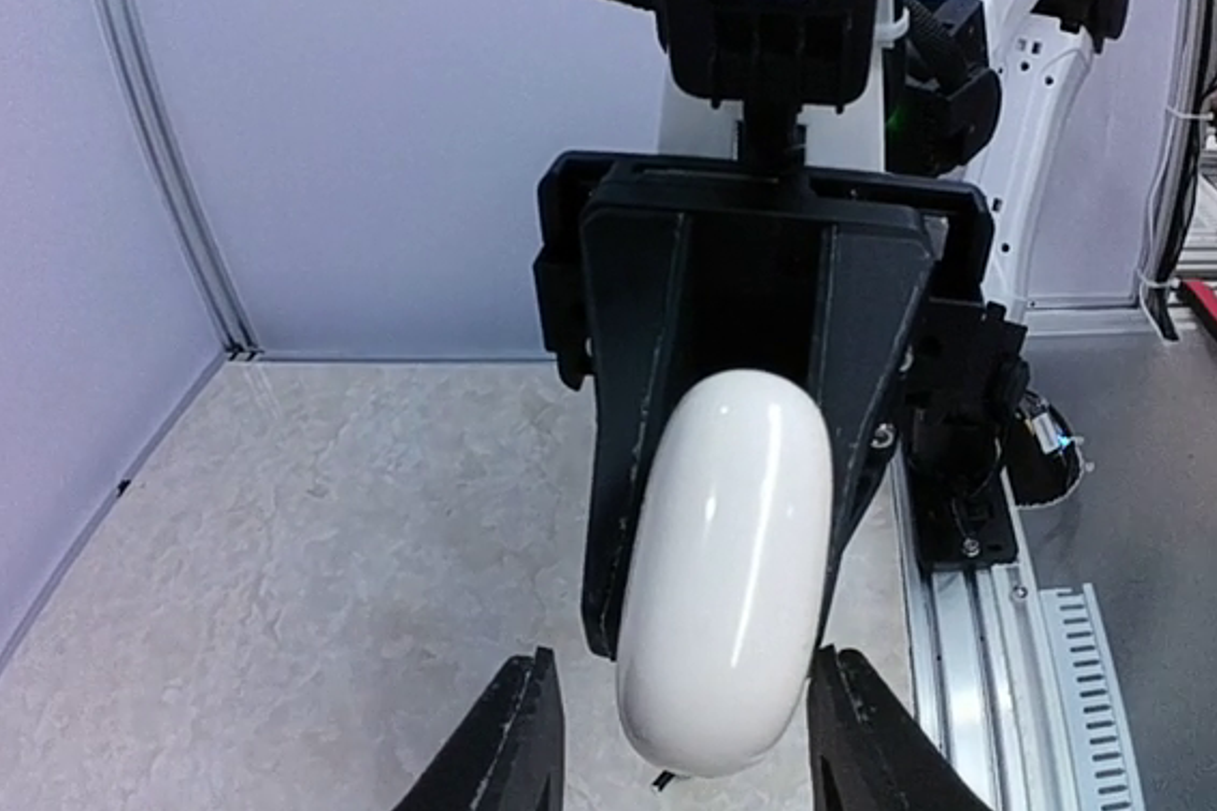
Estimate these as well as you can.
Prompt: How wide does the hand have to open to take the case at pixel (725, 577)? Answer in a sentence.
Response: In reality, the case at pixel (725, 577) is 2.3 centimeters wide.

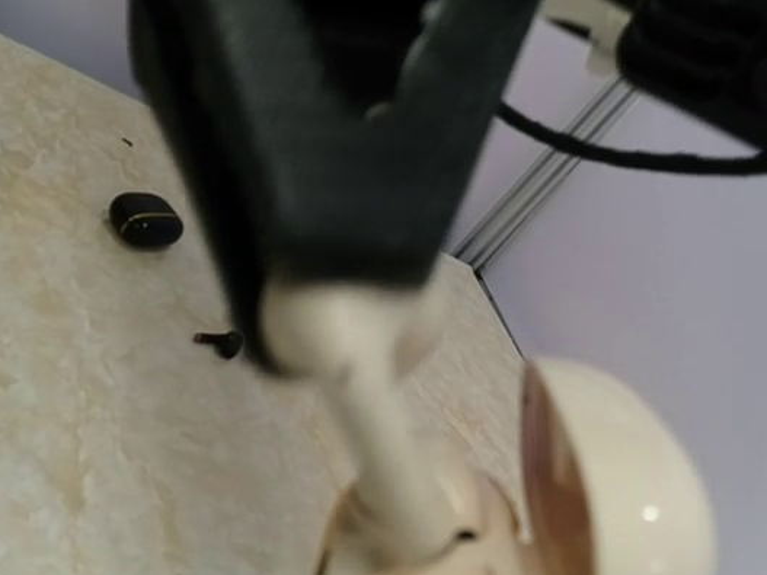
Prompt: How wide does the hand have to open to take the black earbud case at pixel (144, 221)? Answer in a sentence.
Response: In reality, the black earbud case at pixel (144, 221) is 5.2 centimeters wide.

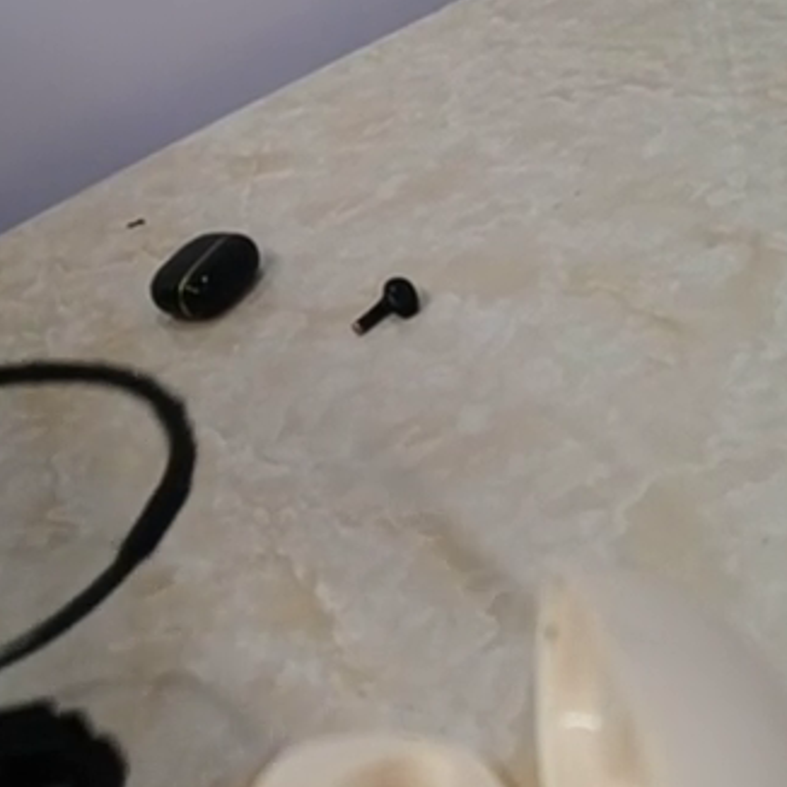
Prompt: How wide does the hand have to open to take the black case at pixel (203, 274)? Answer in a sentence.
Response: In reality, the black case at pixel (203, 274) is 5.4 centimeters wide.

